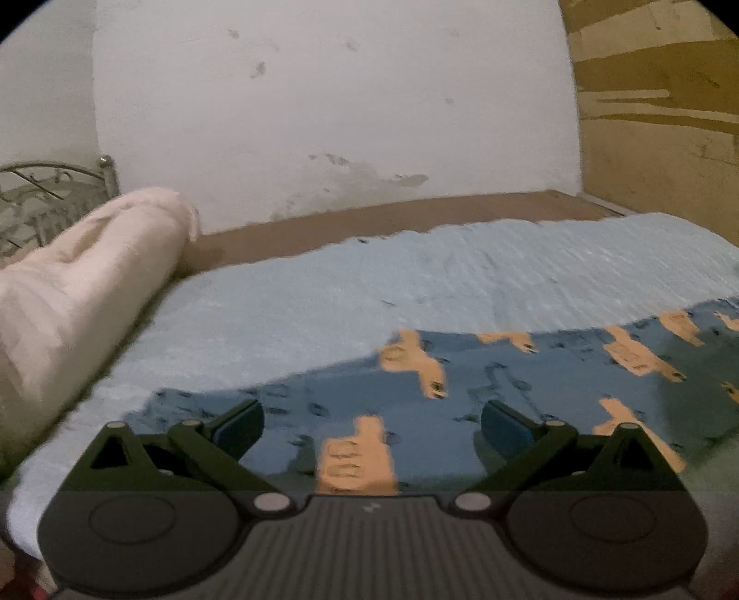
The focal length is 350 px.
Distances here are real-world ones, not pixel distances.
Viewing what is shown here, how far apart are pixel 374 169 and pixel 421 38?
63.0 centimetres

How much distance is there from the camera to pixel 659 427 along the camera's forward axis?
14.9 cm

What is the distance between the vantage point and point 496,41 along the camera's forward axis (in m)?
1.016

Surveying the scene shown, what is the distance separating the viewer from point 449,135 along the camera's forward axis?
1240mm

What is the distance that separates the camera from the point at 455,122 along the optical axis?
3.971 feet

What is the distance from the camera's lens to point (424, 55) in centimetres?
107.5

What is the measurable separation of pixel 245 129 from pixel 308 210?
1.556ft

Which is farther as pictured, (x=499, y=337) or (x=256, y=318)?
(x=256, y=318)

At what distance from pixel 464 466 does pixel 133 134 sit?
1887 millimetres

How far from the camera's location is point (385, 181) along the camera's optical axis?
134.1cm

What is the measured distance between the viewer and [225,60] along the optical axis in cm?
106.4

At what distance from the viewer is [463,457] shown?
0.172 meters

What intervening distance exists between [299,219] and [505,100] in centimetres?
101.5

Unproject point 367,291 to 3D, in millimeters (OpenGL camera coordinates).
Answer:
(-8, 37, -430)

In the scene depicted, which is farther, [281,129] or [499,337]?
[281,129]

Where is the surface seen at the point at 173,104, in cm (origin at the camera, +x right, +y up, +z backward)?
(-92.1, 99.2, -114.1)

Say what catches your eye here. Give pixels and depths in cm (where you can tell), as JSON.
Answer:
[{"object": "stained white wall", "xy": [324, 93], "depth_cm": 116.4}, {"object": "light blue bedsheet", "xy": [324, 286], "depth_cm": 46.9}, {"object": "cream rolled blanket", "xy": [79, 286]}, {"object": "pants", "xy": [508, 383], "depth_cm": 22.0}]

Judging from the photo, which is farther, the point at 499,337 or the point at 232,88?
the point at 232,88
